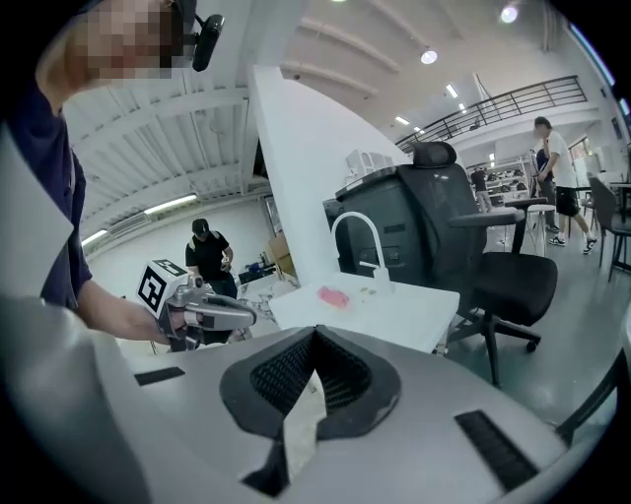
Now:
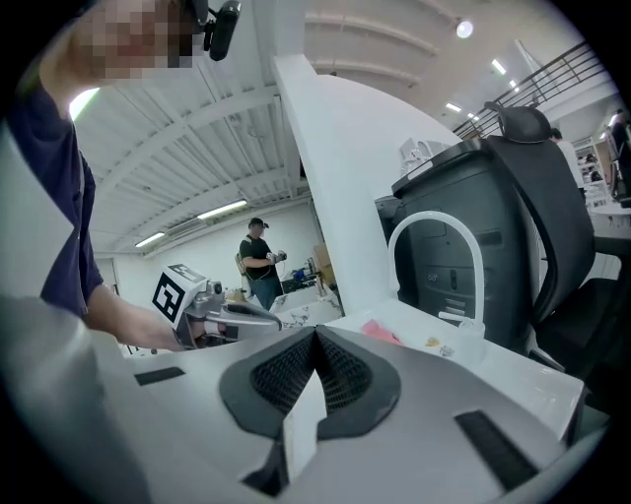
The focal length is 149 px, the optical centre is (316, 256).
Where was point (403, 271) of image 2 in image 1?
[343, 252]
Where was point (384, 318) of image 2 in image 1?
[332, 284]
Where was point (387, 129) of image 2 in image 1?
[337, 139]
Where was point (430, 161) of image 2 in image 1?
[361, 179]
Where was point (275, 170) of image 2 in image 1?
[228, 166]
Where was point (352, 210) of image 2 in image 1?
[307, 209]
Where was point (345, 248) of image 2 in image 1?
[302, 236]
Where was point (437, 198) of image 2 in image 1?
[365, 202]
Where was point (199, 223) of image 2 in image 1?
[143, 219]
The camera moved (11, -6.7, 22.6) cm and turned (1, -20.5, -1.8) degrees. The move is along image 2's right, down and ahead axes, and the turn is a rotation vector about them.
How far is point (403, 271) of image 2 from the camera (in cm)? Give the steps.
Same point in image 1: (343, 252)
Lens distortion: too large to triangulate
Estimated depth ~ 80.4 cm
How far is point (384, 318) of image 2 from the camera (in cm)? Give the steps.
Same point in image 1: (332, 284)
Lens distortion: too large to triangulate
Estimated depth ~ 56.1 cm
